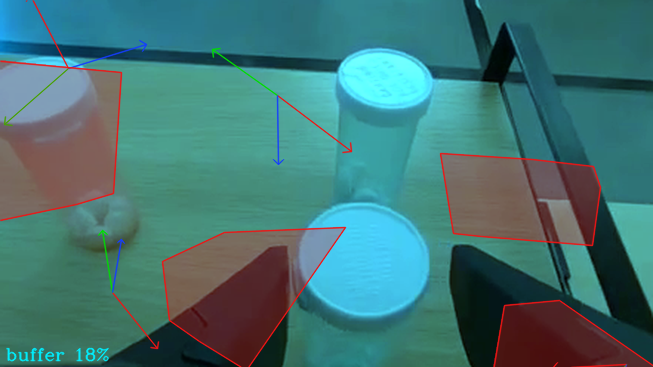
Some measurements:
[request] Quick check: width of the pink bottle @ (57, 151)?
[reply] 2.4 cm.
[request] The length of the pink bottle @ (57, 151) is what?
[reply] 6.4 cm.
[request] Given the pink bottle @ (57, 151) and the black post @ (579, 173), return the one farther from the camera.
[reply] The black post.
